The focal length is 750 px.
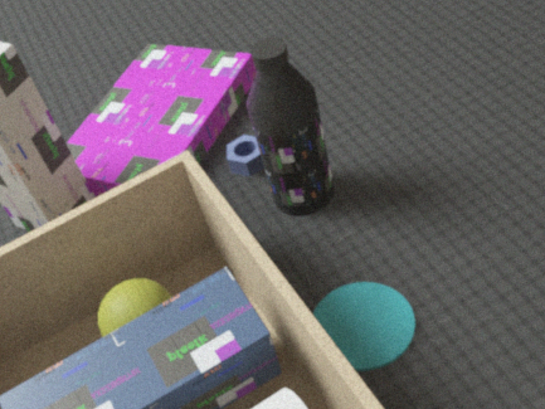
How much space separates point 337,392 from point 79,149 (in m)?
0.451

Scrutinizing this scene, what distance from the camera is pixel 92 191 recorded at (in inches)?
31.92

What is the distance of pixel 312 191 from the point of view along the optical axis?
71.9 centimetres

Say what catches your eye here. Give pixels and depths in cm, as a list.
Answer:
- bottle (288, 132): 66.2 cm
- box (160, 112): 84.4 cm
- nut (241, 156): 81.4 cm

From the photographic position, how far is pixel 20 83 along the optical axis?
0.680 m

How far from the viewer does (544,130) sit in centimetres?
75.4

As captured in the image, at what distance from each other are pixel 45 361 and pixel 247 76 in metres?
0.404

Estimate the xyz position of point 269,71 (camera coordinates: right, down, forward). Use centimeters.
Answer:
(-0.2, -11.1, 63.4)

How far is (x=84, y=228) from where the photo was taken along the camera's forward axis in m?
0.638

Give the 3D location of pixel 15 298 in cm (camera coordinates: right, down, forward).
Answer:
(-22.6, 8.3, 64.6)

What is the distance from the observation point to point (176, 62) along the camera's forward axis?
0.905 meters

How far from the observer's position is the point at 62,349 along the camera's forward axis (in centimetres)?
68.0

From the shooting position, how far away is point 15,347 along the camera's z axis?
679 millimetres
